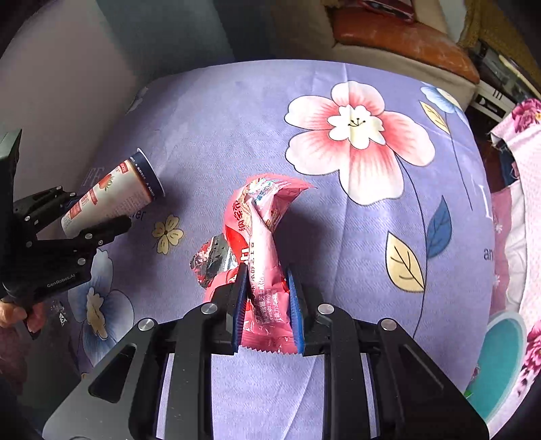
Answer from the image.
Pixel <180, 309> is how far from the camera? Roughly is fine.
Around 0.16 meters.
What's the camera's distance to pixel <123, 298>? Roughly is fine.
Roughly 0.18 meters from the viewpoint.
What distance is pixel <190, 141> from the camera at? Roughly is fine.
I'd estimate 0.24 meters.
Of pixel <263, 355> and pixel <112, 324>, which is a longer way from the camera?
Looks like pixel <112, 324>.
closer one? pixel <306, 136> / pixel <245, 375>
It's pixel <245, 375>.
